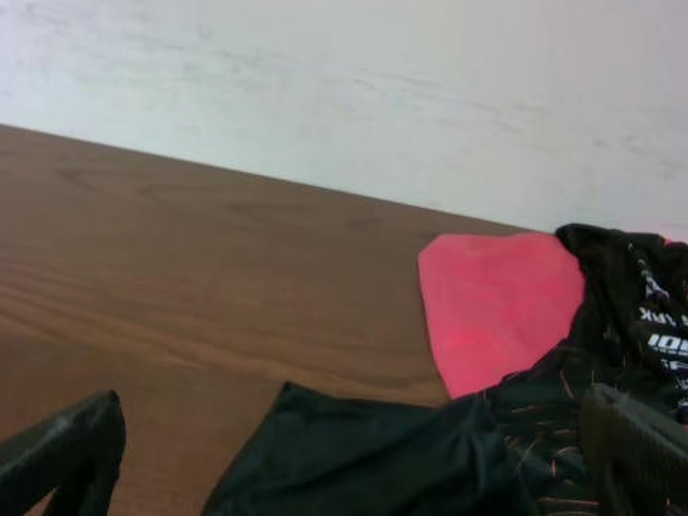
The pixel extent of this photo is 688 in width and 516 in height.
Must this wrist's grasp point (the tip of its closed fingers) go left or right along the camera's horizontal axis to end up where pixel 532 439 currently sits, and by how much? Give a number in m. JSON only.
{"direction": "right", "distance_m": 0.116}

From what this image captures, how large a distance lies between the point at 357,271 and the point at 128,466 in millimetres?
257

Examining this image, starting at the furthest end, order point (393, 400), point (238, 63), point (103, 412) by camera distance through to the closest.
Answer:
point (238, 63), point (393, 400), point (103, 412)

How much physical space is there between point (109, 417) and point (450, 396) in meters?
0.28

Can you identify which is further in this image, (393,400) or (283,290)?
(283,290)

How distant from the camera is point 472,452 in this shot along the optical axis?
28.3cm

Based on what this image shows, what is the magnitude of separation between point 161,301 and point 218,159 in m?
0.27

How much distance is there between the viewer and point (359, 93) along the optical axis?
53.1cm

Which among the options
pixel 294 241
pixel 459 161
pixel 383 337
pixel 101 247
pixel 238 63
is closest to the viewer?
pixel 383 337

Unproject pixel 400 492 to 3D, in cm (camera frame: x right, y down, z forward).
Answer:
(3.2, 13.0, 25.7)

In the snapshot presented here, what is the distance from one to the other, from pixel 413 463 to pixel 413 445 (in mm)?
14

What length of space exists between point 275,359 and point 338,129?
0.32 metres

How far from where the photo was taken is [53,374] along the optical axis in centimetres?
28.8

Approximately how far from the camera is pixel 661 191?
22.75 inches

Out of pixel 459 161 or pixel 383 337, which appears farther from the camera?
pixel 459 161

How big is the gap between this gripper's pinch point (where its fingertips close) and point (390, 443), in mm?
208

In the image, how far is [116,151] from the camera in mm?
581

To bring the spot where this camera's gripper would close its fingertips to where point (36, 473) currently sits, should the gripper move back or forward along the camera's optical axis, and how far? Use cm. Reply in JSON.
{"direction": "back", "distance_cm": 2.5}

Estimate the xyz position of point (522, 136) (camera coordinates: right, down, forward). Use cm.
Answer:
(21.2, -14.4, 54.9)

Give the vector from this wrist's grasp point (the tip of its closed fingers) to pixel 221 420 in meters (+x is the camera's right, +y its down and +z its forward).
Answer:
(-0.075, 0.064, 0.187)

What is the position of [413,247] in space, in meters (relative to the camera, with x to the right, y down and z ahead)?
(0.076, -0.012, 0.507)

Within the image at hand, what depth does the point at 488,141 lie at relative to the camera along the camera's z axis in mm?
553

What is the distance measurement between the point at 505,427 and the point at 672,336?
23.9 centimetres

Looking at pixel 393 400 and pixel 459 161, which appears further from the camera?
pixel 459 161

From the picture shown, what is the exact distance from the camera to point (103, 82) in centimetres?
54.8

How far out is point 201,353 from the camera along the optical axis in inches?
12.81

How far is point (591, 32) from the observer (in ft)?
1.61
